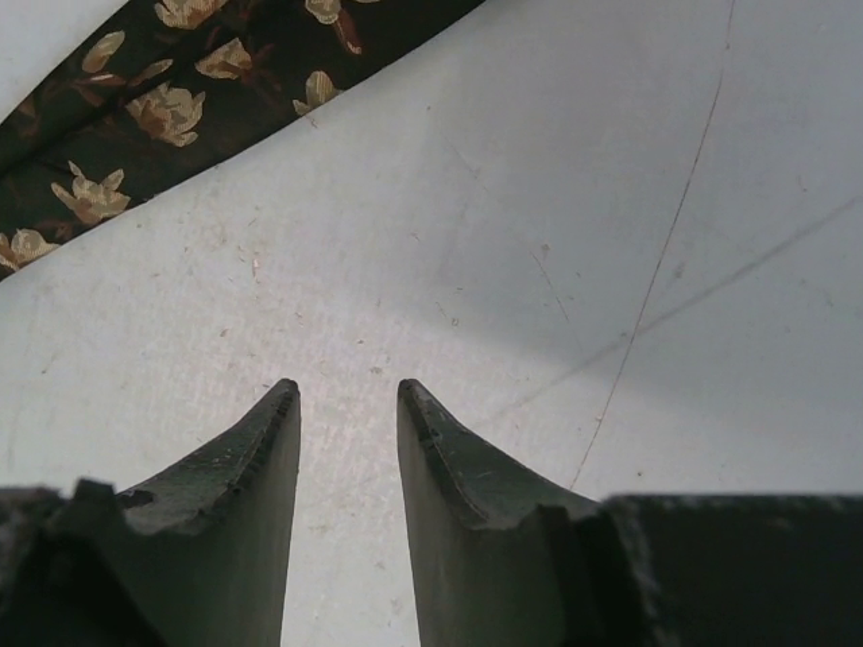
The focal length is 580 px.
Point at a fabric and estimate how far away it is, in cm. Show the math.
Pixel: (198, 73)
Edge pixels: (56, 67), (142, 201)
Span in the image = √((142 - 56)² + (201 - 67)²) = 159 px
True span ≈ 5.8 cm
Distance from the camera = focal length · true span / span in the image = 580 · 5.8 / 159 = 21.2 cm
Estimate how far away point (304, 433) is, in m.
0.220
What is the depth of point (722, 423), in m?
0.178
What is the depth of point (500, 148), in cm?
18.2
